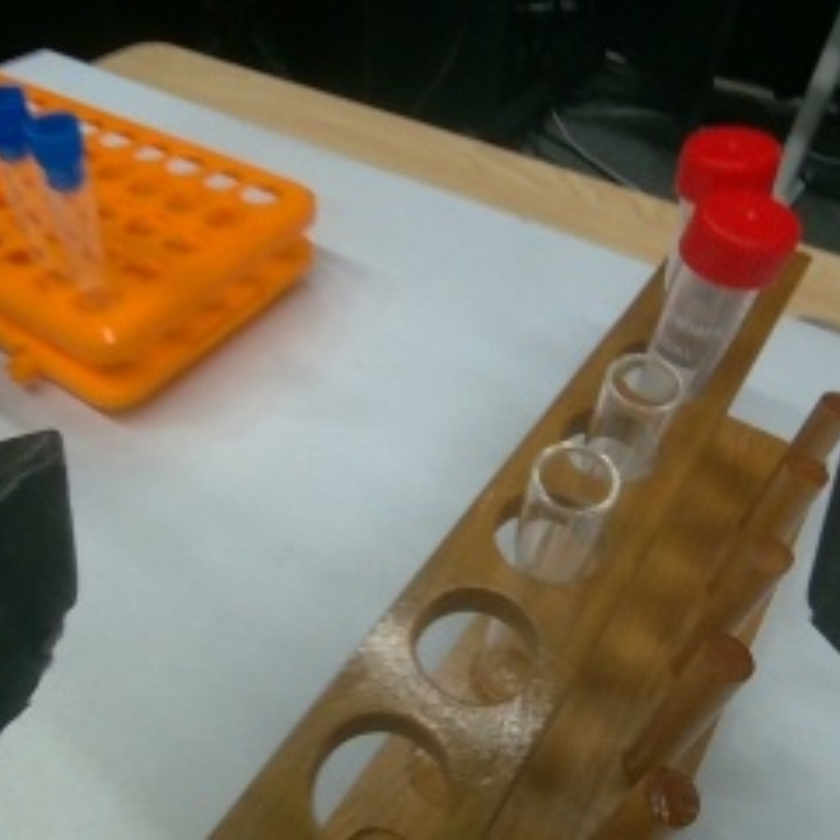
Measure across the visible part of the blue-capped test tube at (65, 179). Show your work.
Real size ≈ 6.3 cm
Opposite edges: (50, 113), (94, 301)
Size in the image = sqrt((94 - 50)^2 + (301 - 113)^2) = 193 px
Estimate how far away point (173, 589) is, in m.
0.244
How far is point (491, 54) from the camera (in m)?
1.483
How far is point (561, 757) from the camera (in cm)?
19.2
